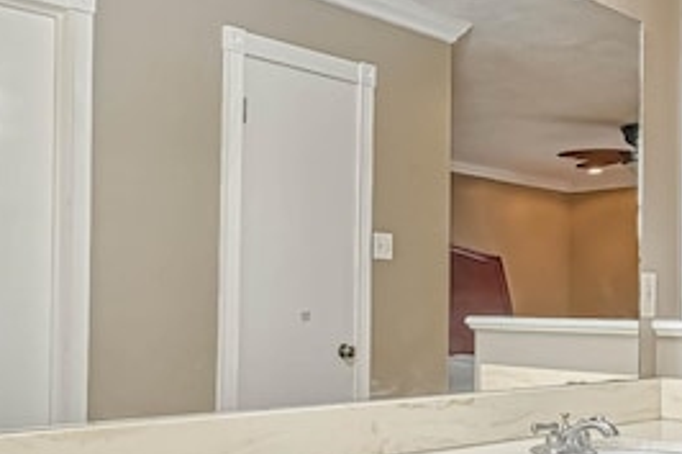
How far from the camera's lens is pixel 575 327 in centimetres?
182

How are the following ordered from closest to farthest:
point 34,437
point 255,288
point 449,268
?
point 34,437 → point 255,288 → point 449,268

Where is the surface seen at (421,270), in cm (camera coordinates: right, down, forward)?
(15, 8, 152)

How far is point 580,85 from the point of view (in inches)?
73.5

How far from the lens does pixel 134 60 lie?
4.07 ft

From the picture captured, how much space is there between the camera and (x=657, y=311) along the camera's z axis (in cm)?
194

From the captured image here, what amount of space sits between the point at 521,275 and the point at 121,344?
2.79 feet

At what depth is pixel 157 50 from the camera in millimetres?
1259

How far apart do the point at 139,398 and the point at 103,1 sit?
533 mm

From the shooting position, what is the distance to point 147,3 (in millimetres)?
1262

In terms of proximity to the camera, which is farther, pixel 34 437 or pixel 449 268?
pixel 449 268

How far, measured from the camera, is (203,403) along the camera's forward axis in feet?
4.10

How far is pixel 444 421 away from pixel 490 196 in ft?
1.53

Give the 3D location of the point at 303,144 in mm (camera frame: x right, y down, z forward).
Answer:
(-51, -128, 1397)

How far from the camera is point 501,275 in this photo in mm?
1679

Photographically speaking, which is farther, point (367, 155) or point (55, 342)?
point (367, 155)

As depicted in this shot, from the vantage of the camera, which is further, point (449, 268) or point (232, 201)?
point (449, 268)

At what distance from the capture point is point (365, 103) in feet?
4.85

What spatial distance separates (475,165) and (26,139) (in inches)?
31.7

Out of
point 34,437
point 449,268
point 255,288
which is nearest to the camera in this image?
point 34,437

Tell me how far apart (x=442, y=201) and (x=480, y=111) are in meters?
0.21

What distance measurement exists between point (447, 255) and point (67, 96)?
27.5 inches

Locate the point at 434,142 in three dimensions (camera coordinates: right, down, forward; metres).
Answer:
(0.18, -0.16, 1.57)
